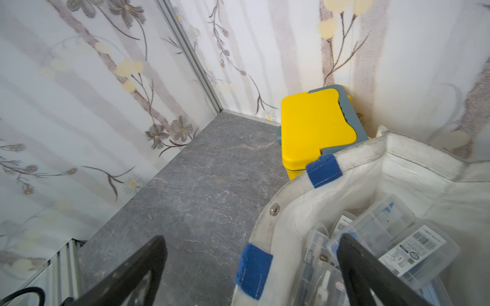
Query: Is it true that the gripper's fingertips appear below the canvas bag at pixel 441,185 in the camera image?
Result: yes
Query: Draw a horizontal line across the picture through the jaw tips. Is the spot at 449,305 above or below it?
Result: below
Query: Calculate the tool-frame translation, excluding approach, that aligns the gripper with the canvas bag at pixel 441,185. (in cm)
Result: 20.6 cm to the right; 2.8 cm down
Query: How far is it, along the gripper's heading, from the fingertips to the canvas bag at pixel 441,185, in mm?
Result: 88 mm
